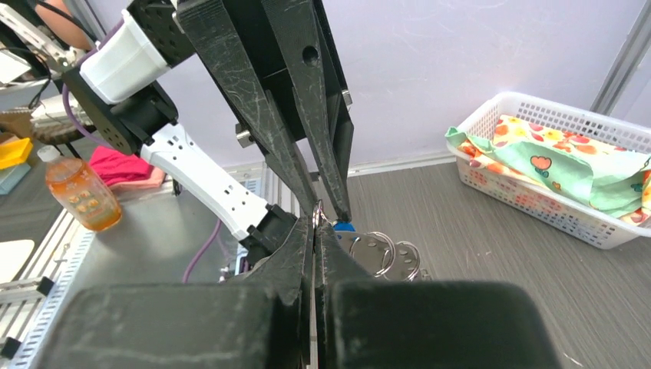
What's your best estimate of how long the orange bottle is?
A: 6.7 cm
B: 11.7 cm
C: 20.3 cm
C
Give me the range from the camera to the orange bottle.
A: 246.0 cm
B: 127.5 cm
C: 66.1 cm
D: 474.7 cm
C
